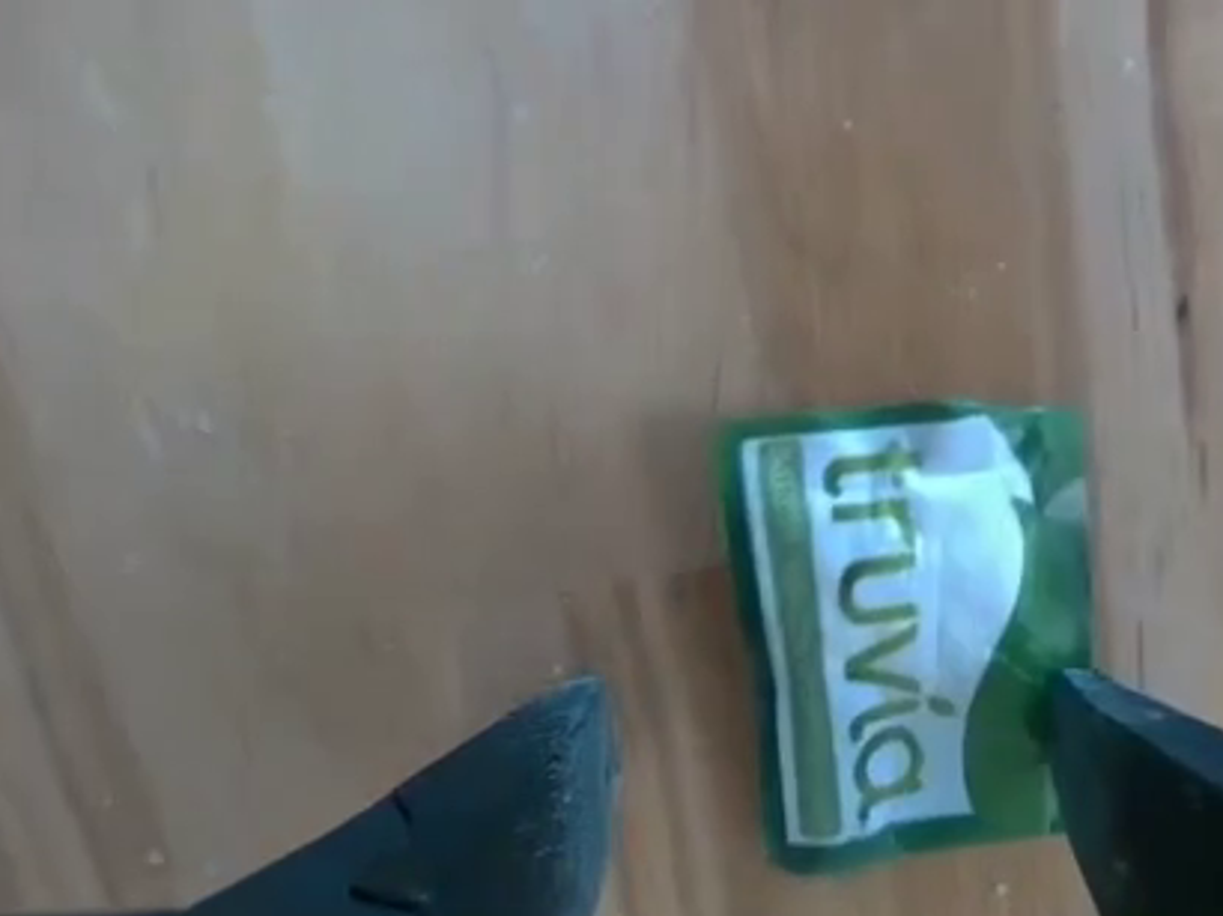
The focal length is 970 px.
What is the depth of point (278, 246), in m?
0.10
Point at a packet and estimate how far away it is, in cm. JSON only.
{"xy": [908, 631], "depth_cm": 10.0}
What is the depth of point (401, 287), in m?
0.10
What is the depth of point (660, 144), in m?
0.10
